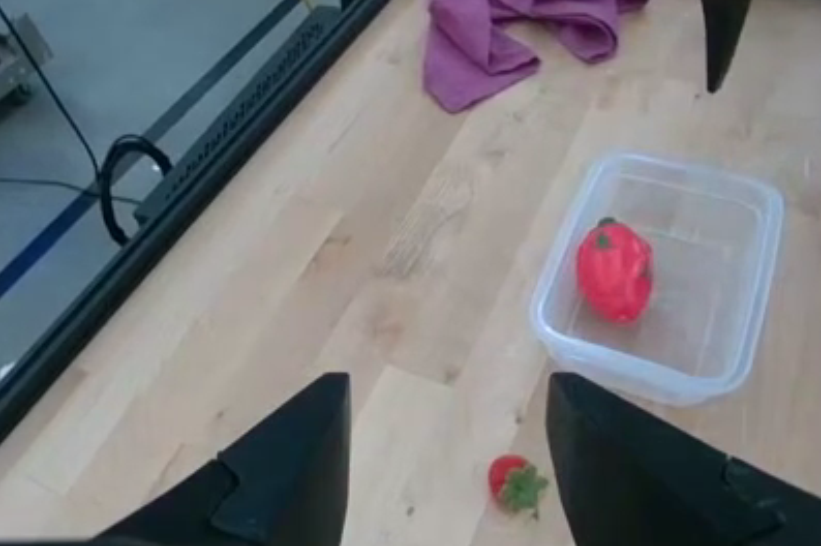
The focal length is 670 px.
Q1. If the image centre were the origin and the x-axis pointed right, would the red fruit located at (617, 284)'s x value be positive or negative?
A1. positive

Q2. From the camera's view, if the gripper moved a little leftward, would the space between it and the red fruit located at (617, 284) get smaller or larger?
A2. larger

